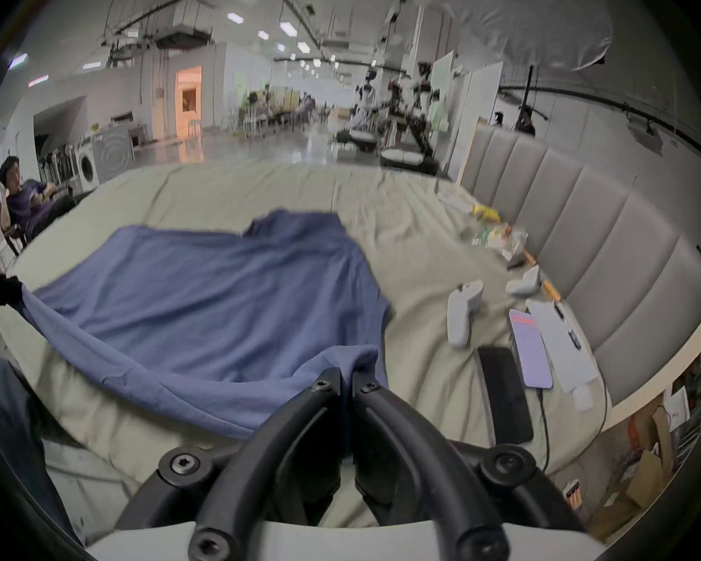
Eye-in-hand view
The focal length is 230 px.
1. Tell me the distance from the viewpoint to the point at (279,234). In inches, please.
17.1 in
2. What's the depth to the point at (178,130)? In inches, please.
179.9 in
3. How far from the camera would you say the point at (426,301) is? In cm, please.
37.0 cm
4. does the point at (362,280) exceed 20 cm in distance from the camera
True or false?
true
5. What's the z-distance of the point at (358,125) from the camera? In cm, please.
346.2 cm
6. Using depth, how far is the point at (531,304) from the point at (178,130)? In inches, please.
330.5 in
